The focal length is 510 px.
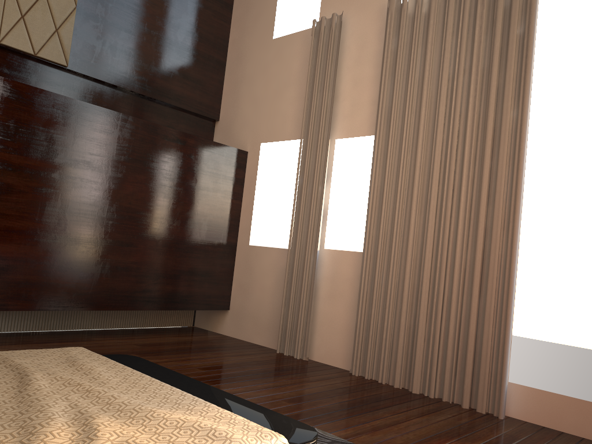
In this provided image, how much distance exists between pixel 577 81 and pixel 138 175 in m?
3.86

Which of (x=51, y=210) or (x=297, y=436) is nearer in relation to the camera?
(x=297, y=436)

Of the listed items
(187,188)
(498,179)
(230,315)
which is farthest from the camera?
(230,315)

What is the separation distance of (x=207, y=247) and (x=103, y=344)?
57.1 inches

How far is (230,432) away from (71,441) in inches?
17.7

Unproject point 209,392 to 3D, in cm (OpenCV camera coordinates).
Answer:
(-37, 73, 219)

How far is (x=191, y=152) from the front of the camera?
5.22 m

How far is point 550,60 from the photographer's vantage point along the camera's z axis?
14.1ft

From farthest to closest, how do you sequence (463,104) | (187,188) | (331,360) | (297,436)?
(187,188) → (331,360) → (463,104) → (297,436)

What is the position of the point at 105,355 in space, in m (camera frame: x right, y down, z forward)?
(-0.99, 0.69, 2.65)

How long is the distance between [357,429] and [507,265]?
159cm

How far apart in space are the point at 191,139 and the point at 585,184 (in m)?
3.59

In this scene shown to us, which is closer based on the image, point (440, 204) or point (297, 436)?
point (297, 436)

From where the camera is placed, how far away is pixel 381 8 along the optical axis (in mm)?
4775

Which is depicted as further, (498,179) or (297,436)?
(498,179)

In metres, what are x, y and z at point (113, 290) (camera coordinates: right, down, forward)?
(-1.65, 0.62, 4.65)

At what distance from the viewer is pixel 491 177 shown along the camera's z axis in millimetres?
3824

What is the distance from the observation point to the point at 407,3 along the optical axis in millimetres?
4503

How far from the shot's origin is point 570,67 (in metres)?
4.19

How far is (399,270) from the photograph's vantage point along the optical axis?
4247 mm

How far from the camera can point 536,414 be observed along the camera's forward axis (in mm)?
3466

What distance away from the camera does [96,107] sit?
4.47 m

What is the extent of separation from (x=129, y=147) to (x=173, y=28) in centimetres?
177
